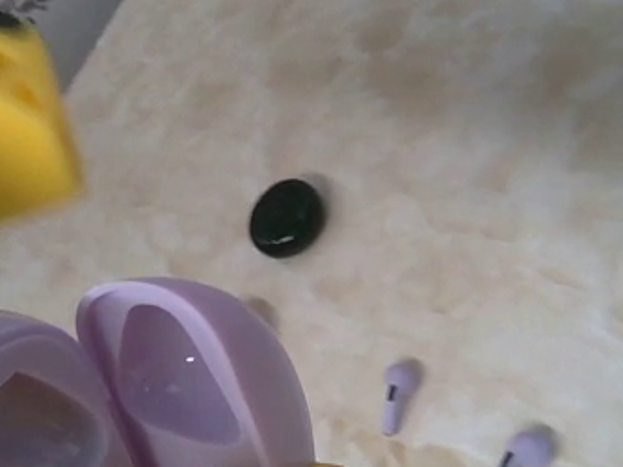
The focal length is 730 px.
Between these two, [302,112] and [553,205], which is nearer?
[553,205]

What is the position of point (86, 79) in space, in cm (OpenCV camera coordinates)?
(-21.4, -14.7, 68.7)

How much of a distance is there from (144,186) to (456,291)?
28.4 centimetres

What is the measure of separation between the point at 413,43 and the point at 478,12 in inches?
1.68

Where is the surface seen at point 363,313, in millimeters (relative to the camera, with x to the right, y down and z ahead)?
(27, 42, 384)

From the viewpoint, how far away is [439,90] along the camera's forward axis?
0.423m

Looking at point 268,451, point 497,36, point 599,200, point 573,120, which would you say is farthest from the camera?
point 497,36

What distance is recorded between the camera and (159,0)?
0.672 metres

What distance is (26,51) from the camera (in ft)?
0.458

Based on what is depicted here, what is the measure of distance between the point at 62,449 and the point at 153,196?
0.453 m

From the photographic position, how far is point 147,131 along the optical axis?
22.96 inches

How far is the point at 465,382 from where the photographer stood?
0.335m

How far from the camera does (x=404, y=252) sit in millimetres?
387

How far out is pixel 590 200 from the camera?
1.115 feet

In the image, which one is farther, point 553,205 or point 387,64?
point 387,64

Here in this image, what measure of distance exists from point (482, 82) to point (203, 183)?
20.5cm

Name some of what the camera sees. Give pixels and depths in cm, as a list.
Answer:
- black disc [287,216]: 42.2 cm

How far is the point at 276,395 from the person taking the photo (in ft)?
0.292
